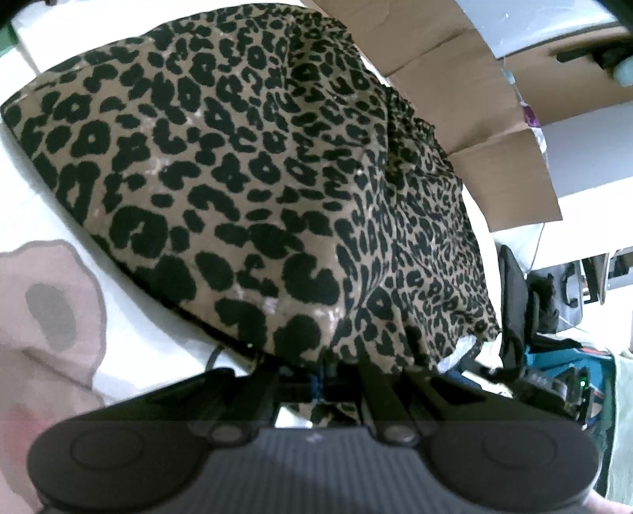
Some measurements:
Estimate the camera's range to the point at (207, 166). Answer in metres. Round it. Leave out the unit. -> 0.15
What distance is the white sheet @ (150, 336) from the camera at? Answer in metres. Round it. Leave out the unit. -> 0.12
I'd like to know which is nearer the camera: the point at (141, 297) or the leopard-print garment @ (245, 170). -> point at (141, 297)
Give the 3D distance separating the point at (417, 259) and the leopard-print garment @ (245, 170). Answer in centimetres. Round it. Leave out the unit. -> 21
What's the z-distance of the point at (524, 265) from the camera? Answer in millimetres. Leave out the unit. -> 667
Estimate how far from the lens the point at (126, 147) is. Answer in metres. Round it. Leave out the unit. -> 0.12
